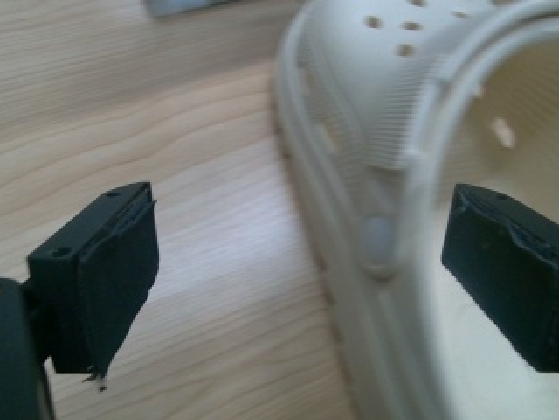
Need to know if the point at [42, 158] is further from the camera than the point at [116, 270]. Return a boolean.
true
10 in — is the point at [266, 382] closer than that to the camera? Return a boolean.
true
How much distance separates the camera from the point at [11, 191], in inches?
roughly 6.8 in
